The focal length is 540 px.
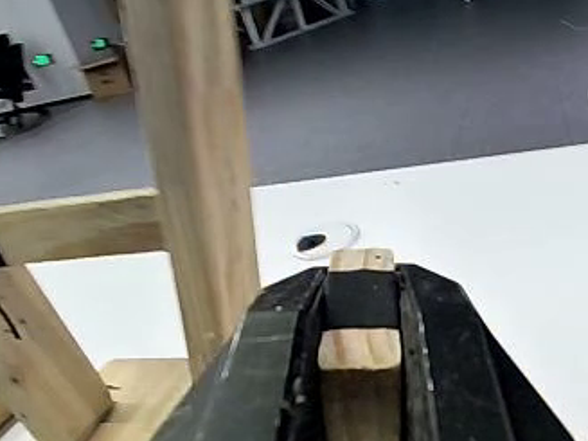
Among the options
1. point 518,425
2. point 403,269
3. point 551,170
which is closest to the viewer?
point 518,425

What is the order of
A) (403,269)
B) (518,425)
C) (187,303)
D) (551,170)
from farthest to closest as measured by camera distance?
(551,170) → (187,303) → (403,269) → (518,425)

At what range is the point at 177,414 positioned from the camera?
2.60 inches

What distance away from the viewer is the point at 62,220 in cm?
22.6

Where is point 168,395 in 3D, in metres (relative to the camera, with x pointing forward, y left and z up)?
(0.298, 0.068, -0.095)

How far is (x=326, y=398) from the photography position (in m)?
0.081

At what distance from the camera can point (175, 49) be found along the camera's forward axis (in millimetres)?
162

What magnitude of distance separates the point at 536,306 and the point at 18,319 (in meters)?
0.265

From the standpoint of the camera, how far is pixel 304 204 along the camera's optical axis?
508mm

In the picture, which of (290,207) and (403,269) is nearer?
(403,269)

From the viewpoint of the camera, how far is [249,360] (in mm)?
71

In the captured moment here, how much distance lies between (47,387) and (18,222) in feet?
0.303

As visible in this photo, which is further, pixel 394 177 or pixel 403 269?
pixel 394 177

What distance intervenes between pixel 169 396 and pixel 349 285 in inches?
9.15

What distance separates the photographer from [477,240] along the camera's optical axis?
1.201 ft

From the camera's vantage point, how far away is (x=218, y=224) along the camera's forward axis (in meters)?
0.189

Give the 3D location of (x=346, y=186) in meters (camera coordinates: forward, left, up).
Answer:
(0.516, -0.050, 0.032)

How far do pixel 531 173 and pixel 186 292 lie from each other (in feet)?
1.065

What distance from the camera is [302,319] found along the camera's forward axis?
79 mm

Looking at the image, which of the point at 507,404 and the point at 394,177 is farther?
the point at 394,177

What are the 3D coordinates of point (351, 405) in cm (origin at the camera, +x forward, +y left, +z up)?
(8.0, -0.9, -2.8)

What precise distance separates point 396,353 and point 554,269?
0.896 ft

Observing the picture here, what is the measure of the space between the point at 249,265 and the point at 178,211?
39 mm
